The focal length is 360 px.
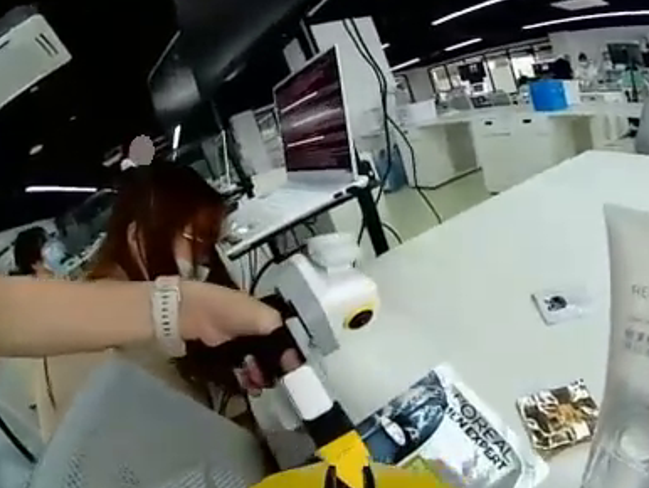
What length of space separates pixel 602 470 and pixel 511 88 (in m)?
5.766

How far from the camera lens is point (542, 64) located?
162.75 inches

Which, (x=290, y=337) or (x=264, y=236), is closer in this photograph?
(x=290, y=337)

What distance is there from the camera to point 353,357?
0.365 m

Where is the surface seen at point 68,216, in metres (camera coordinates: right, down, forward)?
(-3.364, -0.531, 3.778)

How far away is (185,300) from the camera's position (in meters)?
0.265

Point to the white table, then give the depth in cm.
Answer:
(522, 258), 43.0 cm

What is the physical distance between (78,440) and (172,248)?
1.240 ft

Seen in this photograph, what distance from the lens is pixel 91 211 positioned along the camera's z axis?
12.629ft

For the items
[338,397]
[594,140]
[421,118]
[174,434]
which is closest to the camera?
[174,434]

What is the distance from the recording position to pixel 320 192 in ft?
1.948

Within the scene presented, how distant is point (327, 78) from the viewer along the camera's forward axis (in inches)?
22.06

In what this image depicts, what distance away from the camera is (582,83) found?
3.853 m

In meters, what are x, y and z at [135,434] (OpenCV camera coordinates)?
(-0.132, 0.121, 0.189)

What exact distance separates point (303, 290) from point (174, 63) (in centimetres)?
140.3

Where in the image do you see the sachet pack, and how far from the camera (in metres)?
(466, 441), 0.191 metres

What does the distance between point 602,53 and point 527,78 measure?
1.332 m

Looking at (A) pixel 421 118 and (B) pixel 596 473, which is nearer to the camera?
(B) pixel 596 473

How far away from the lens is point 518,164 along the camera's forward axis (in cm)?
244.8
